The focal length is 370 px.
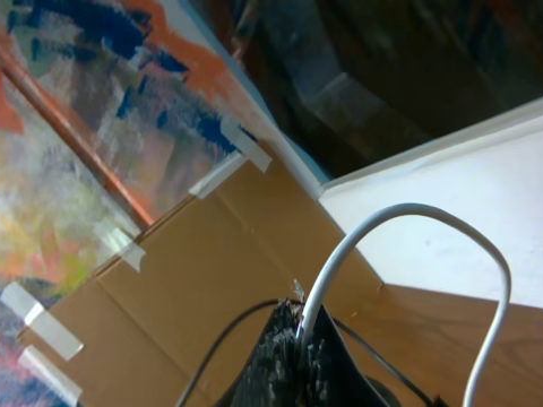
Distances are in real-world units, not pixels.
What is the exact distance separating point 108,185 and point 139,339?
1.360ft

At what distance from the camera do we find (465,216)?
2.204ft

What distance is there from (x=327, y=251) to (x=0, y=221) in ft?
2.86

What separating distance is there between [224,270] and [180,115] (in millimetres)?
465

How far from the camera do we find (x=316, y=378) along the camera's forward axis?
0.06 meters

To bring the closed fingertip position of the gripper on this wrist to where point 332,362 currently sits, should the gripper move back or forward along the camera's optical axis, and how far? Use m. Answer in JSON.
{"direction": "back", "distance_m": 0.026}

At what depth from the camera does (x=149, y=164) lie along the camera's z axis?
1042 mm

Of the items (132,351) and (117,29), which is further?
(117,29)

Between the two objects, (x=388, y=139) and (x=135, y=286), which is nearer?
(x=388, y=139)

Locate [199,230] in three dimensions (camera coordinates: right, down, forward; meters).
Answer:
(-0.200, 0.074, 1.046)

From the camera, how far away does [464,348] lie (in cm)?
71.9

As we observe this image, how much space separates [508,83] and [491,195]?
109.6 cm

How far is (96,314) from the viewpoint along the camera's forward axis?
37.61 inches

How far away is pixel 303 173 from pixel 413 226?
0.41 metres

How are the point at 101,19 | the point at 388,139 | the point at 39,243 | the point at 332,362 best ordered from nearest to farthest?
1. the point at 332,362
2. the point at 388,139
3. the point at 39,243
4. the point at 101,19

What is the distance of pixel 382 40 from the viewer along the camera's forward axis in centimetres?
124.9

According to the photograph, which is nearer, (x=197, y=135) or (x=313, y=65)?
(x=313, y=65)

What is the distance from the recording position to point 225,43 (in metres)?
1.12

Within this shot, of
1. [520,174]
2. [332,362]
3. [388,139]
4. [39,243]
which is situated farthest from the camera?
[39,243]

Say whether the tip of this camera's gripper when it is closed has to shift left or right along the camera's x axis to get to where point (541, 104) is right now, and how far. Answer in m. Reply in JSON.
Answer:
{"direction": "right", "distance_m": 0.358}

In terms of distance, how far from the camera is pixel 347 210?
1051 mm

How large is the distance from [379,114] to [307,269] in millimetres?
533

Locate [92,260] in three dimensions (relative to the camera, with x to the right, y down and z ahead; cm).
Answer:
(-46.3, 14.8, 97.6)

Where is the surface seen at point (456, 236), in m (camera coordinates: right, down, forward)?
(0.381, 0.069, 0.733)

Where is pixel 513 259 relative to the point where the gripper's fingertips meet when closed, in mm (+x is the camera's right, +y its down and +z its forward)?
(437, 68, 549)

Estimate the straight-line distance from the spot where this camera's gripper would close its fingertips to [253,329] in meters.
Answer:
1.01

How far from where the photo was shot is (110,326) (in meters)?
0.96
